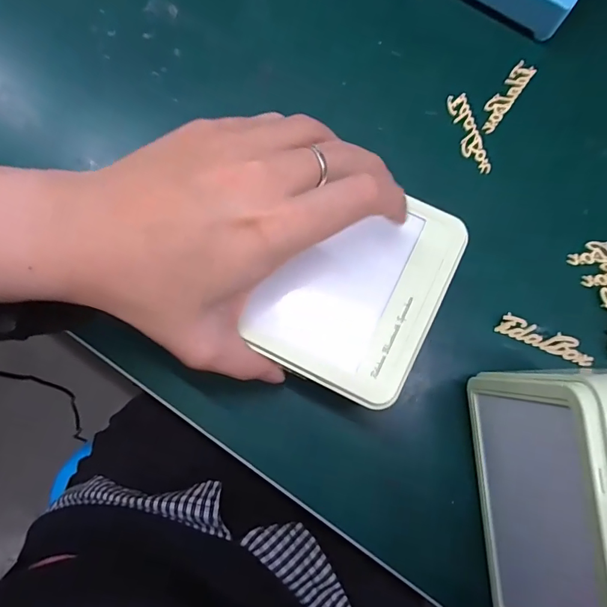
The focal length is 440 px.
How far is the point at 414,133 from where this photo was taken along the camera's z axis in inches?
11.14

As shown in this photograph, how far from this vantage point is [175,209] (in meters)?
0.167

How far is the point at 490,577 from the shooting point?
0.232 meters

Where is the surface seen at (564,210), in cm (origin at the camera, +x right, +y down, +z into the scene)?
(16.4, -5.9, 27.6)

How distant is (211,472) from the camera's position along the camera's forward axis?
32.9cm

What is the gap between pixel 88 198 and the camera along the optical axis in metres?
0.165

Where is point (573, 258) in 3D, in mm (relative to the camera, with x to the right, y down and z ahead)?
(165, -28, 268)

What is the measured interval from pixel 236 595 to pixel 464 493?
182 millimetres

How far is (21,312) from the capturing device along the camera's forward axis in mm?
193

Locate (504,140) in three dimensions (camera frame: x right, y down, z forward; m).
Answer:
(0.129, -0.104, 0.282)

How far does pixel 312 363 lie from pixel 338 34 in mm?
233

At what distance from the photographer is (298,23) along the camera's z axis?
30.2 centimetres

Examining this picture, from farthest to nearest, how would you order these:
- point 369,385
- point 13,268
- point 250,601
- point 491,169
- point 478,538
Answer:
point 250,601, point 491,169, point 478,538, point 369,385, point 13,268

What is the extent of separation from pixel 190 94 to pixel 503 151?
0.207 meters

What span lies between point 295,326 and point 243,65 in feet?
0.639

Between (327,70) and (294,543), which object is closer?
(327,70)

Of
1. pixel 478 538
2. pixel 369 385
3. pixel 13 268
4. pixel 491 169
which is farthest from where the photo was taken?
pixel 491 169

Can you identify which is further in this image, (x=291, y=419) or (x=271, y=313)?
(x=291, y=419)

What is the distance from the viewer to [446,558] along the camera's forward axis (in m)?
0.239

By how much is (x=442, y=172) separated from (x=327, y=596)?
31.1 cm

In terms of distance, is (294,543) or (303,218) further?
(294,543)

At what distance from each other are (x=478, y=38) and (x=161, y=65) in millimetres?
214

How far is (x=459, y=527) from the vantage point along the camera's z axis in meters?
0.241
